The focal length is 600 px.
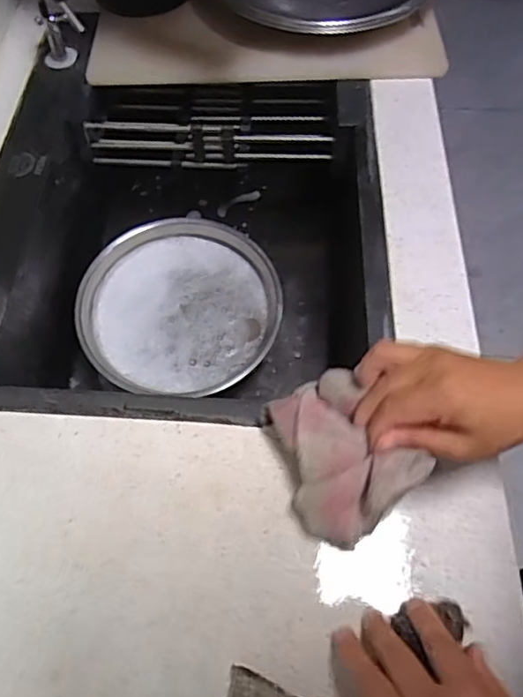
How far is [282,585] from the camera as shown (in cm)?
49.5

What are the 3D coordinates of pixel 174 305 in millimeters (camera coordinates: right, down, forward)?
(-118, -63, 785)

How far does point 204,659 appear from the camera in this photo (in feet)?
1.543

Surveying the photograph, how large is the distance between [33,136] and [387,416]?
0.565 metres

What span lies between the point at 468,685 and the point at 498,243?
4.364 feet

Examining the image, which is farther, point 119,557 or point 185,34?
point 185,34

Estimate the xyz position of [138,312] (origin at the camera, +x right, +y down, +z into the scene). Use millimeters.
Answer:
(-163, -53, 775)

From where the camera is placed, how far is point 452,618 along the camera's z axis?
478mm

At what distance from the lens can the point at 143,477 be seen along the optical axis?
52.6 cm

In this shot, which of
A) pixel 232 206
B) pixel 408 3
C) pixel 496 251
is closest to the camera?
pixel 408 3

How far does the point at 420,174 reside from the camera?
2.257ft

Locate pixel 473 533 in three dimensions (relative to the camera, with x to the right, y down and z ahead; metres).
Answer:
(0.162, 0.136, 0.516)

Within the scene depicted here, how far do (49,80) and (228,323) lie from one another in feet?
1.358

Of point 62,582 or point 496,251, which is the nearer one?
point 62,582

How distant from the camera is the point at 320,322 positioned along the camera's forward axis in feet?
3.568

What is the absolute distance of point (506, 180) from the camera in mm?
1628

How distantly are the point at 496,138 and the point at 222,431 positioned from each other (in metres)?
1.507

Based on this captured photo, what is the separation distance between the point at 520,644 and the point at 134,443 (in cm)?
32.2

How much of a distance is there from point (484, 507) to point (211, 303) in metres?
0.402

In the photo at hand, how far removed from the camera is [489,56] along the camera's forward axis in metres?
1.799

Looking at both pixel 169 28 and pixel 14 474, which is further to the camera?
pixel 169 28

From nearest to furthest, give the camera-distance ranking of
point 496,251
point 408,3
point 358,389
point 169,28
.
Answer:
point 358,389, point 408,3, point 169,28, point 496,251

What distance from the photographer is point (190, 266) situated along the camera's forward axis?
0.820m
